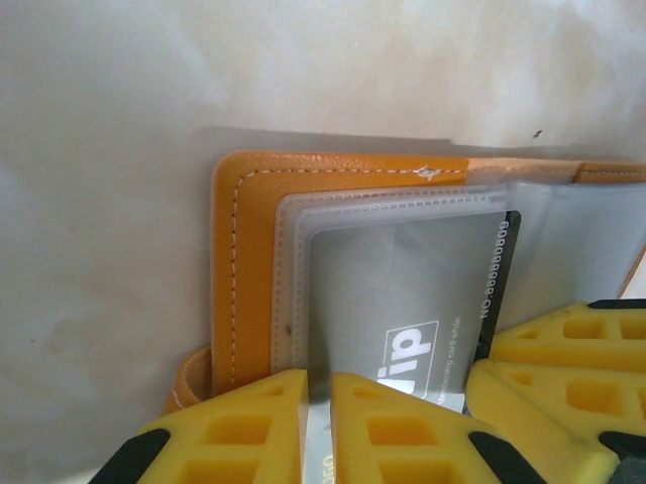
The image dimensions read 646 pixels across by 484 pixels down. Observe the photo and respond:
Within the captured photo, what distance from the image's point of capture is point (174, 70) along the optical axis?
0.06 meters

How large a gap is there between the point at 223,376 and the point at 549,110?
0.11m

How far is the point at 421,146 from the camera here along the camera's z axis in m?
0.09

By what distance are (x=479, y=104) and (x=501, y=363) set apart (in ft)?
0.22

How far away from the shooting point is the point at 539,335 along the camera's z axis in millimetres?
111

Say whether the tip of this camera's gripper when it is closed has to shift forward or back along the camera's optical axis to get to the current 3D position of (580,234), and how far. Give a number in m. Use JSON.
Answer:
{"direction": "forward", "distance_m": 0.021}

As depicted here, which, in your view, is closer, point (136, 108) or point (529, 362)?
point (136, 108)

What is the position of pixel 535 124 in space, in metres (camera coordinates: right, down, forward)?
(0.058, -0.032, 0.105)

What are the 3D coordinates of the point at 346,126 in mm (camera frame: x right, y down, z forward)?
(6, -24, 80)

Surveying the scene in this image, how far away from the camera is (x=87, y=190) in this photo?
2.49 inches

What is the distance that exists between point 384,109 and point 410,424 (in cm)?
6.2

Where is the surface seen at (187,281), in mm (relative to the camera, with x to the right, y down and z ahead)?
(-25, 7, 77)

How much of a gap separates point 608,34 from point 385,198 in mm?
82

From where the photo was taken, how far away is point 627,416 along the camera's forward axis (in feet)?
0.26

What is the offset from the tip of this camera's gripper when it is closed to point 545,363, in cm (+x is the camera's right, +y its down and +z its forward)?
(6.1, -0.2, 1.3)

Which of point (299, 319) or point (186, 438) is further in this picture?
point (299, 319)

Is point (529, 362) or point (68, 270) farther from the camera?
point (529, 362)

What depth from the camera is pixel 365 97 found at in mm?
80

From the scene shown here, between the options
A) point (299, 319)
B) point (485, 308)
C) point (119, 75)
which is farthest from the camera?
point (485, 308)

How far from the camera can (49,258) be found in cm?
6.4

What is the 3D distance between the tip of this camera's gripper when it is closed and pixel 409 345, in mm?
25

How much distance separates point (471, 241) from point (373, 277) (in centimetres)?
2.7

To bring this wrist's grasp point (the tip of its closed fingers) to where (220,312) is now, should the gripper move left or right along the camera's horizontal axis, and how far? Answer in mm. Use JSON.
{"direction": "left", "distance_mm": 19}

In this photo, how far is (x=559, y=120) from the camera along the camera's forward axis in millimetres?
109

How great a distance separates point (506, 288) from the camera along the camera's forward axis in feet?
0.36

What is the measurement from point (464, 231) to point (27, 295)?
8.8 centimetres

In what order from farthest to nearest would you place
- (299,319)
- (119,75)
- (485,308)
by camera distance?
(485,308) > (299,319) > (119,75)
